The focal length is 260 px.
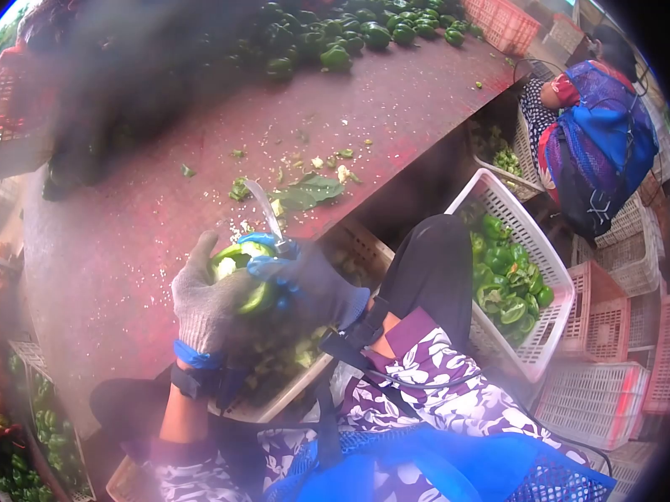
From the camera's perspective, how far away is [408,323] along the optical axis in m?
0.299

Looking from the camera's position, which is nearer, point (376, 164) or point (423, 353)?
point (423, 353)

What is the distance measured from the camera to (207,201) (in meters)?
0.447

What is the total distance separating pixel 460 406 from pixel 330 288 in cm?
21.9

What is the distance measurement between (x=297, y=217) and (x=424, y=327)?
27.2 centimetres

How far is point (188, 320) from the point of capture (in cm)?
24.5

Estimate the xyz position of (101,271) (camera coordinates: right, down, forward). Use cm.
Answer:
(-50.7, 3.8, 39.0)

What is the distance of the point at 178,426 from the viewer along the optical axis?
0.663 ft

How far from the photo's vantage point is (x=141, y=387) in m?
0.334

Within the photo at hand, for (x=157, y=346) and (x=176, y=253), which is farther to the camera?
(x=176, y=253)

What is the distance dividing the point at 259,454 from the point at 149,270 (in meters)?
0.389

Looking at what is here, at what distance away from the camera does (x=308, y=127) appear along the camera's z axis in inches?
19.94

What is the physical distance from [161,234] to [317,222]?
31.0cm

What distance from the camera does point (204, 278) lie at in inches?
10.75

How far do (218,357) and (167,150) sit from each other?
50.7 cm

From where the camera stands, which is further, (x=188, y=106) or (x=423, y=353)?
(x=188, y=106)

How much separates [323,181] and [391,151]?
0.542 feet

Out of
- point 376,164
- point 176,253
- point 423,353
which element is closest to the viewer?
point 423,353

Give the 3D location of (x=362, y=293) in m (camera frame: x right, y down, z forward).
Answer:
(0.033, 0.050, 0.299)

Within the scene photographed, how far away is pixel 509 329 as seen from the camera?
0.642m

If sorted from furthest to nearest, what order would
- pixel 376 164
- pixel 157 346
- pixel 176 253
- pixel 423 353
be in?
pixel 376 164, pixel 176 253, pixel 157 346, pixel 423 353

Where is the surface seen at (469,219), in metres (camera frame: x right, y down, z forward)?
(0.414, -0.100, 0.715)

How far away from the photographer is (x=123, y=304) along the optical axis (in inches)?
14.62
